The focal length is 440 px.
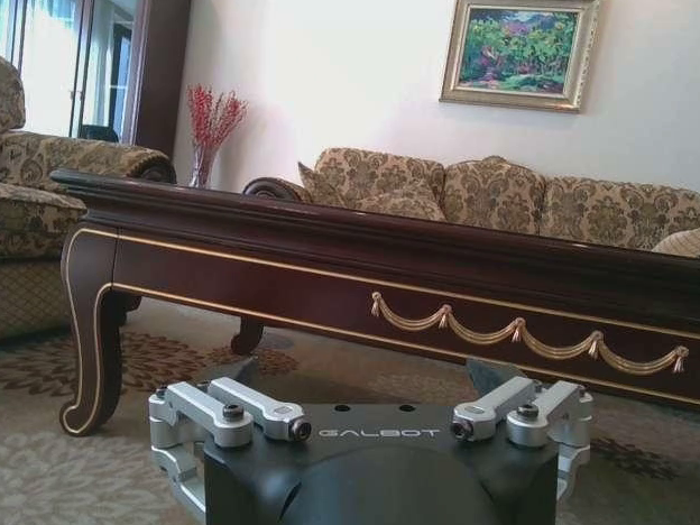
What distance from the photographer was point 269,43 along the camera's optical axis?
9.596ft

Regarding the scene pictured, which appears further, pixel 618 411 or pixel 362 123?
pixel 362 123

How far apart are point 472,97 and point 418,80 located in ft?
1.137

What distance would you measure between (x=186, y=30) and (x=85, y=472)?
3.092 metres

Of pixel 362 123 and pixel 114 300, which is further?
pixel 362 123

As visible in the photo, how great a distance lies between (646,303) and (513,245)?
0.202 m

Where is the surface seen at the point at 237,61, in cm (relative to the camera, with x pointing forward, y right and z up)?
(297.9, -77.1, 137.6)

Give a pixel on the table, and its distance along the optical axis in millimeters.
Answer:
(359, 256), 710 millimeters

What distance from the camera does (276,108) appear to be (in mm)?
2932

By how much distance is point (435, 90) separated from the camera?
106.66 inches

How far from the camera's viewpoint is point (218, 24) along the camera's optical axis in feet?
9.840

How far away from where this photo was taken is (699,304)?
60.7cm

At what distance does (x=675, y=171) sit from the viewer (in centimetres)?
244.9

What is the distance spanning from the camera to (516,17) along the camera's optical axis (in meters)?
2.587

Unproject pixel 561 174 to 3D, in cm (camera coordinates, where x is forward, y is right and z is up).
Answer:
(257.8, 123.4, 51.5)

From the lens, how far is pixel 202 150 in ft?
9.361

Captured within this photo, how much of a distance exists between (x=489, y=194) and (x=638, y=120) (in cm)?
98.2

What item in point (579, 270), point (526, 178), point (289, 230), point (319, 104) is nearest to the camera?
point (579, 270)
